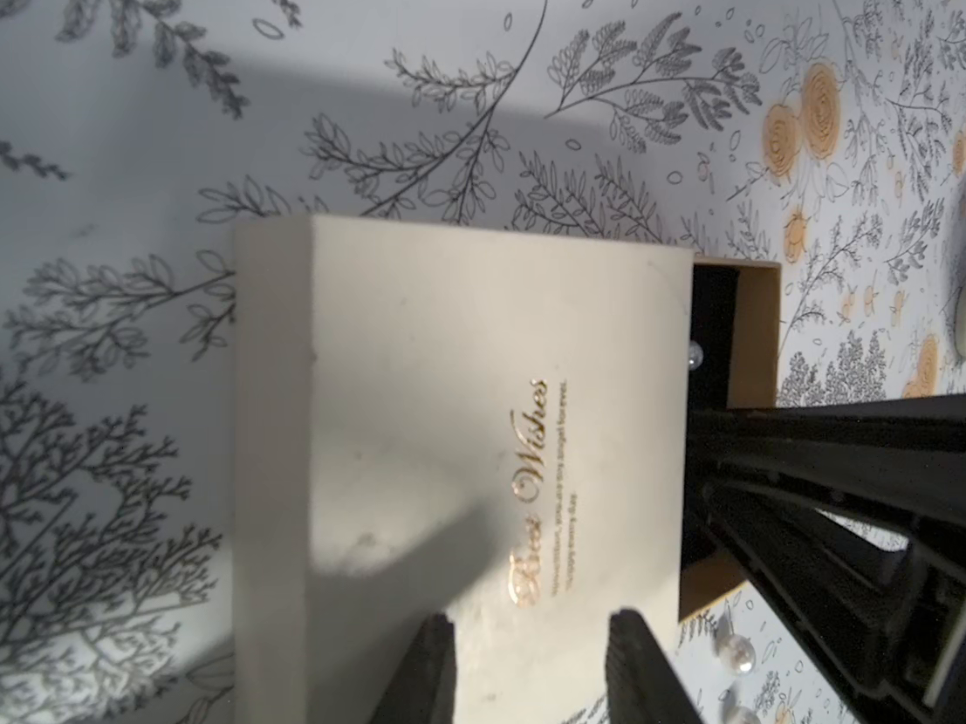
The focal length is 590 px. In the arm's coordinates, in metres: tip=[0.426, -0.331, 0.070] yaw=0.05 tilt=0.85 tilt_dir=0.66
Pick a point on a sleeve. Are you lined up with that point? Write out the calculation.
Sleeve: at (475, 374)
Spot straight below the gripper: (485, 615)
Gap right in the image ≈ -0.004 m
Gap up in the image ≈ 0.040 m
Image right, in the arm's axes = (cos(yaw), sin(yaw)) = (cos(0.05), sin(0.05)) = (0.999, 0.050)
Image up, in the arm's axes = (-sin(yaw), cos(yaw)) = (-0.050, 0.999)
Move = gap right × image right + gap up × image up = -0.004 × (0.999, 0.050) + 0.040 × (-0.050, 0.999) = (-0.006, 0.040) m
Goal = tip + move = (0.426, -0.331) + (-0.006, 0.040) = (0.420, -0.291) m
Distance to move = √((-0.006)² + 0.040²) = 0.040 m
Lined up (within 0.02 m)? 0.040 ≥ 0.02, so no
